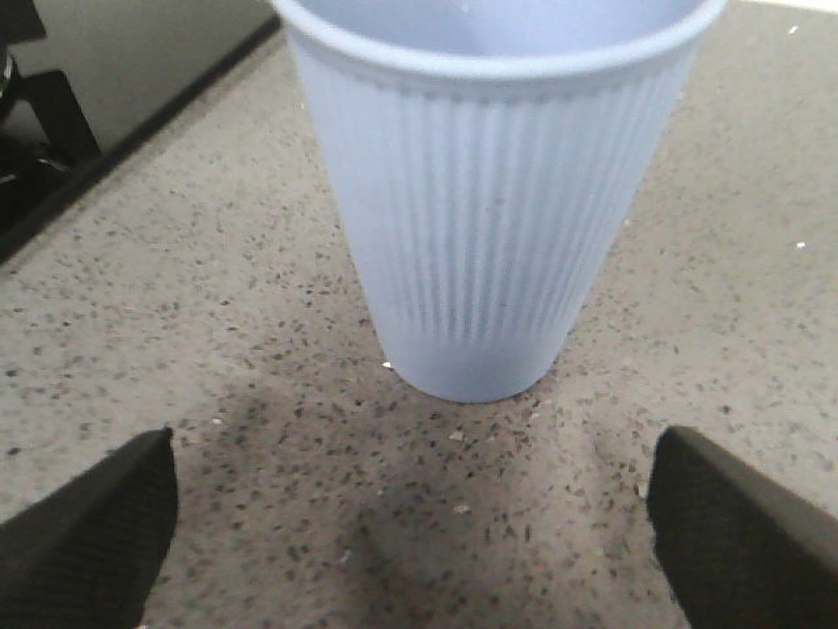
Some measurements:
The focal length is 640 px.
[request] How far up or down in the gripper frame must the TCP shift to be aligned with the light blue ribbed cup near (490, 130)? Measure in mm. Answer in JSON. Use signs: + is up.
[reply] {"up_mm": 61}
[request] How far left or right of the fingertips is the light blue ribbed cup near (490, 130)? Measure in mm. Answer in JSON. Positive means right.
[reply] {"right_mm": 10}
